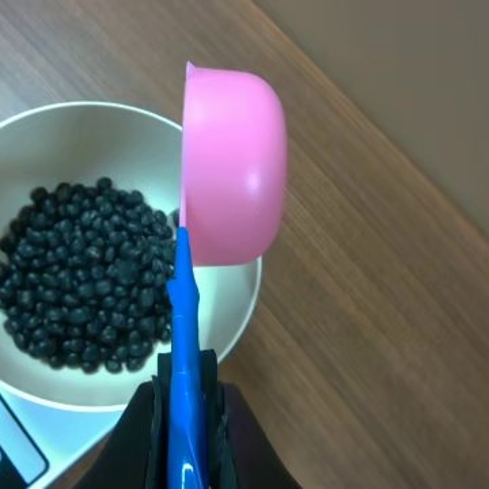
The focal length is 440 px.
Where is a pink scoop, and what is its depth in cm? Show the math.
Pixel: (232, 188)
Edges: (183, 164), (286, 166)
Size in pixels = √((286 − 183)² + (166 − 164)²) = 103 px
Actual size ≈ 3.5 cm
Depth = focal length × actual size ÷ size in pixels = 440 × 3.5 ÷ 103 = 15.0 cm
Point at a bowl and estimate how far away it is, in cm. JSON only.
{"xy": [79, 141], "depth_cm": 26.8}
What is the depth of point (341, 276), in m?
0.368
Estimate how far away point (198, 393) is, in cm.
8.3
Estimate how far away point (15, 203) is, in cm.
26.8
